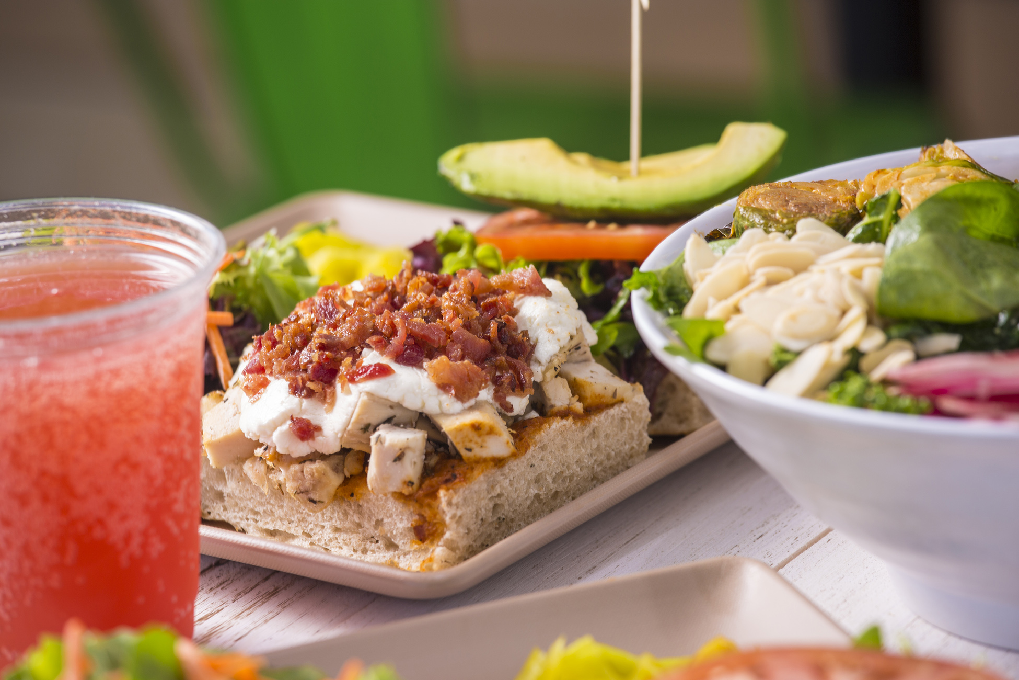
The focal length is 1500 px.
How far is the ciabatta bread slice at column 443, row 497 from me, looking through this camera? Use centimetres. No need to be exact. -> About 38 cm.
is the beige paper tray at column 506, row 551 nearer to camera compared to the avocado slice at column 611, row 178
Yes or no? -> Yes.
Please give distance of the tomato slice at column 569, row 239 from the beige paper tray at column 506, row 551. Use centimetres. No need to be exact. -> About 15 cm.
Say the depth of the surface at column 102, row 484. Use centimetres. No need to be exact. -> About 32 cm.
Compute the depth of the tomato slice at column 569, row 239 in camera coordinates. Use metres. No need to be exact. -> About 0.49 m.
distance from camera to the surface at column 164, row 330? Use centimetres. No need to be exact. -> About 32 cm.
